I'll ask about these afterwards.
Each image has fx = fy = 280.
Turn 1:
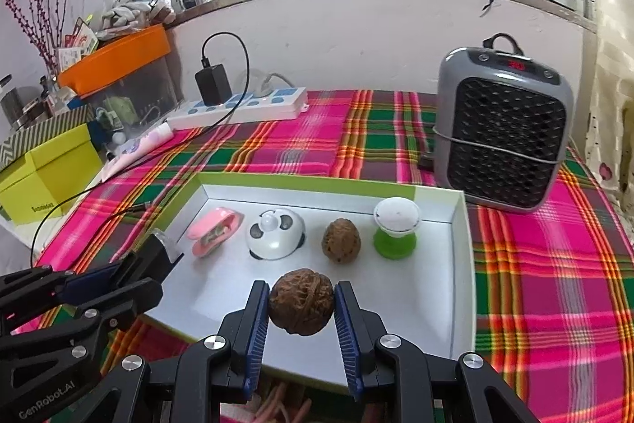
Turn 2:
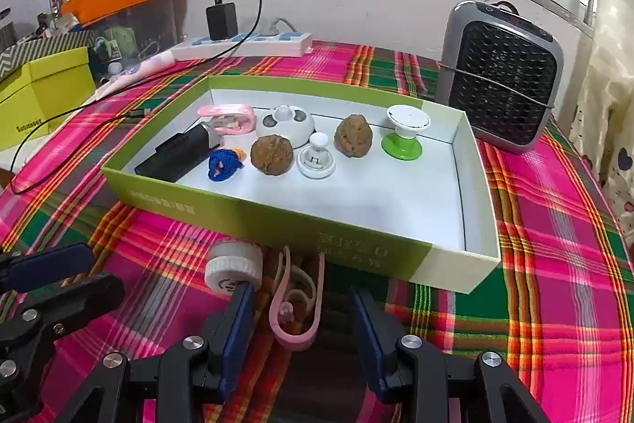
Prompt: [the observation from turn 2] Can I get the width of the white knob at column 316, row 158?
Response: From the image, the width of the white knob at column 316, row 158 is estimated at 0.023 m.

